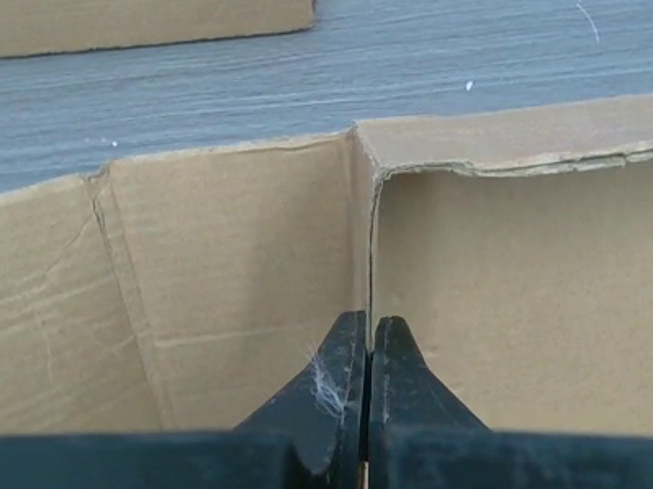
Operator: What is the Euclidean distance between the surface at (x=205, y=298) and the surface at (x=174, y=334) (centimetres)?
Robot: 1.5 cm
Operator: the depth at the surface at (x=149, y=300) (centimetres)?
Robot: 18.1 cm
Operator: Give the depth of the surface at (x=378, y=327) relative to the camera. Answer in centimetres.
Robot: 13.4 cm
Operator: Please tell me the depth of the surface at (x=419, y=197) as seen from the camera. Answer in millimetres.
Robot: 176 mm
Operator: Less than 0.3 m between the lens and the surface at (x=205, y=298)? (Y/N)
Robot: Y
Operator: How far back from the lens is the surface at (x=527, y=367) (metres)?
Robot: 0.196 m
